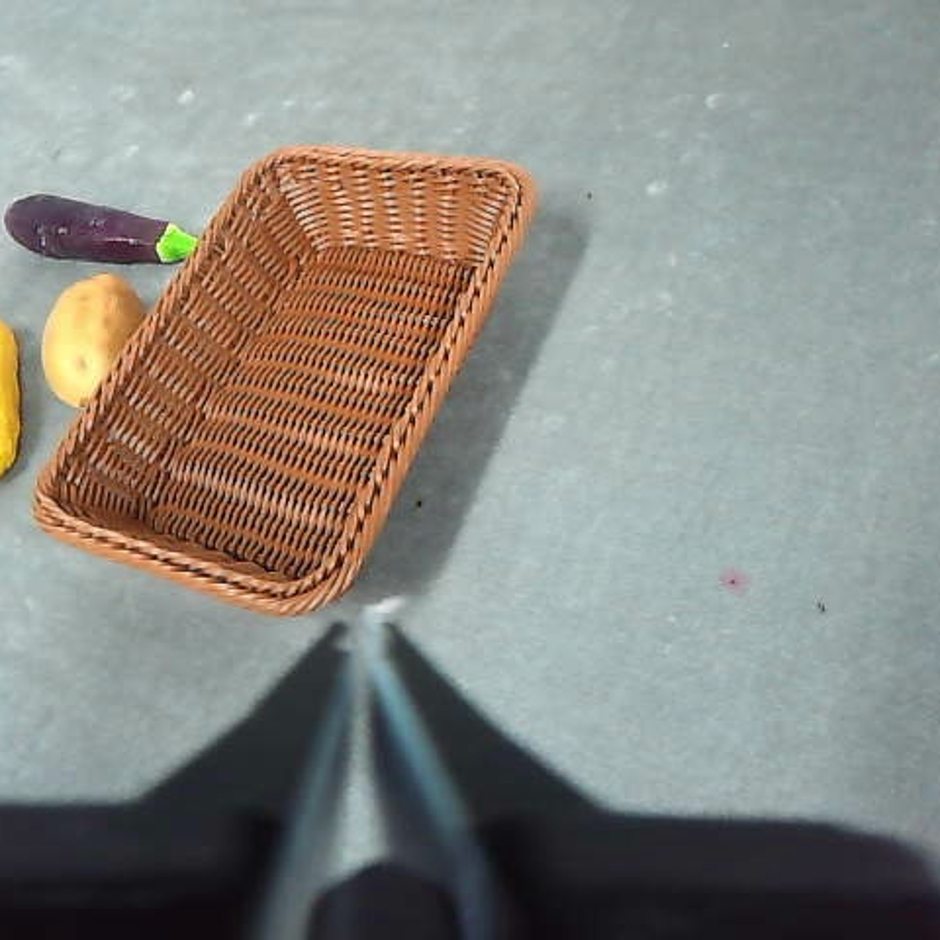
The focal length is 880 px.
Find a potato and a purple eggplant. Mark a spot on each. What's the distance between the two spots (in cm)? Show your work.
Potato: at (94, 314), depth ~ 55.0 cm
Purple eggplant: at (55, 226), depth ~ 64.5 cm
Offset across the image ~ 9.9 cm
Depth offset = 64.5 - 55.0 = 9.5 cm
Distance = sqrt(offset across the image**2 + depth offset**2) = sqrt(9.9**2 + 9.5**2) = 13.7 cm
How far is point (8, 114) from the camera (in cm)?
80.1
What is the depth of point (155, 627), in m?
0.477
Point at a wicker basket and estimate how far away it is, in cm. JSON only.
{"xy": [234, 465], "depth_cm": 51.3}
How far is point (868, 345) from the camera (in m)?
0.450
